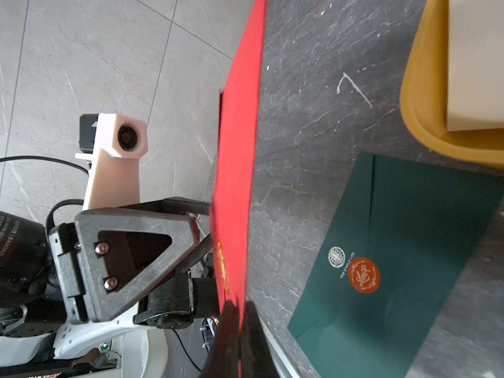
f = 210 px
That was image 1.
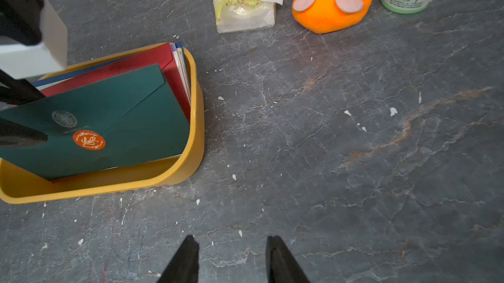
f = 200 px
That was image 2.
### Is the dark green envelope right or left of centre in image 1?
right

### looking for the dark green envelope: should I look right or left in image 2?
left

